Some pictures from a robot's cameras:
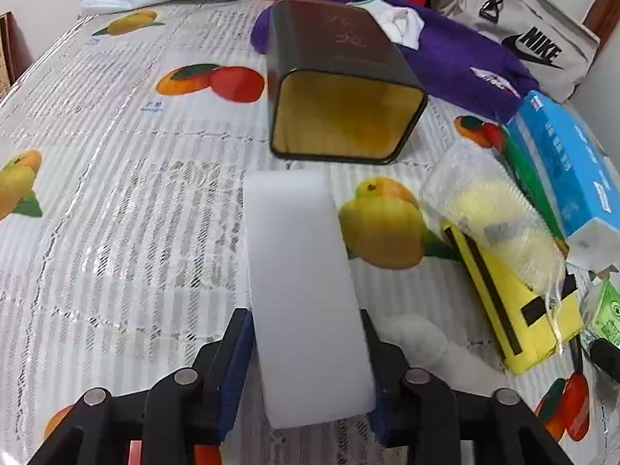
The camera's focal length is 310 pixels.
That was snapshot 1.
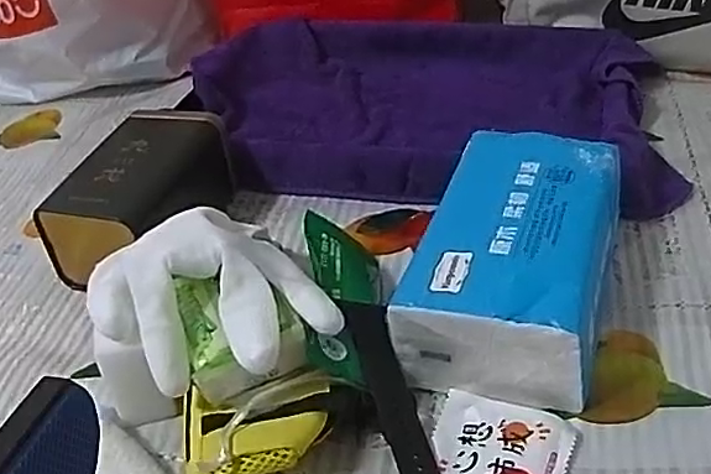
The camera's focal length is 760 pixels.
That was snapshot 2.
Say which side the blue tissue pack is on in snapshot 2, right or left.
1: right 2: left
1
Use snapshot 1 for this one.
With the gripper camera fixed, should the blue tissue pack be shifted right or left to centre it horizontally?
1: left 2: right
1
